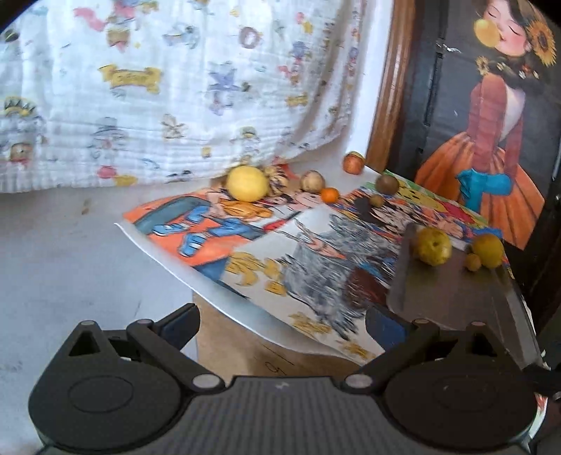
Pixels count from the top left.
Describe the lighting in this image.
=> Bright and fairly even
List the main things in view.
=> A patterned table covering, several round fruit-like items, a dark tray or pan, a white cloth with colourful drawings, a picture of a woman, and black gripper fingers.
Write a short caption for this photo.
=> Round produce on a colourful tabletop
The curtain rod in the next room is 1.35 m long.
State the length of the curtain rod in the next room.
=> 1.35 m
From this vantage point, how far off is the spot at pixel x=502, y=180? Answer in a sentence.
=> The spot at pixel x=502, y=180 sits about 72.0 cm away.
